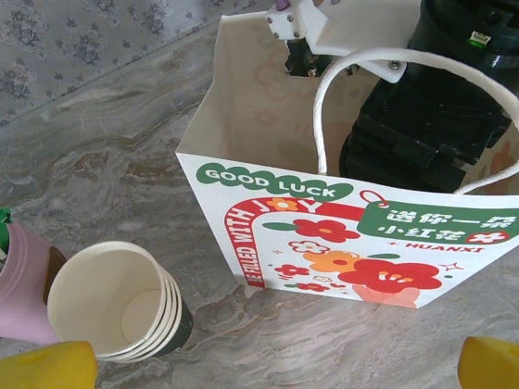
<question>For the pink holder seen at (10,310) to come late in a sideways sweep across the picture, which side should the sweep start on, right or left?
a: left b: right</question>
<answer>b</answer>
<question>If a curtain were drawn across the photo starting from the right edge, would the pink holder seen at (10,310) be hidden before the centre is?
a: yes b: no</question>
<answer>b</answer>
